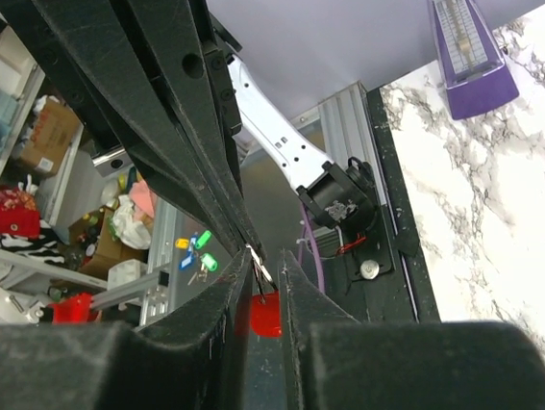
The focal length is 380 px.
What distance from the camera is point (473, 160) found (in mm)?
534

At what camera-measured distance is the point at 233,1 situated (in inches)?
23.40

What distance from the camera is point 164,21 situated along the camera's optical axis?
13.5 cm

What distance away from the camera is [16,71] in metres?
2.057

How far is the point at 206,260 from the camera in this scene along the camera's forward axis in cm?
78.4

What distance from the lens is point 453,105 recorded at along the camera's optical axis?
0.553 m

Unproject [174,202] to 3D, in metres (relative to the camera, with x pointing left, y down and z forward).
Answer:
(0.047, -0.001, 0.184)

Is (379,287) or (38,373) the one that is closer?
(38,373)

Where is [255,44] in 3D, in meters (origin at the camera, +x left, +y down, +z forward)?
(0.030, -0.280, 0.661)

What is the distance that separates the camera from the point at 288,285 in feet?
0.330

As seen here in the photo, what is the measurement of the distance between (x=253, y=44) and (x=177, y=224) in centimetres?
44.9

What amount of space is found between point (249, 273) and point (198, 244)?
708 millimetres

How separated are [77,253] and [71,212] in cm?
45.1

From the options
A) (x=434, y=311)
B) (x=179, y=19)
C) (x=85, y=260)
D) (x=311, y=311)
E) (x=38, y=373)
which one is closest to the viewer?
(x=38, y=373)

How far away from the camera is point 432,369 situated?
0.101 feet

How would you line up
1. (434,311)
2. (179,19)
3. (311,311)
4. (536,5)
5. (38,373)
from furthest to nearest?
(536,5)
(434,311)
(179,19)
(311,311)
(38,373)

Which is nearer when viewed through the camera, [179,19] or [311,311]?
[311,311]

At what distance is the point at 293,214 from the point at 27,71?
2138 millimetres

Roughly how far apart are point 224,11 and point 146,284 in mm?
574

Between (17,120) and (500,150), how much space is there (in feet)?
7.223

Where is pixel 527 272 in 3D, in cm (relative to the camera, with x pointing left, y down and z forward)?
(-30.3, 8.1, 43.7)

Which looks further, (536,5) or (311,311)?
(536,5)

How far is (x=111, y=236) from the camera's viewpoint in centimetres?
205.1
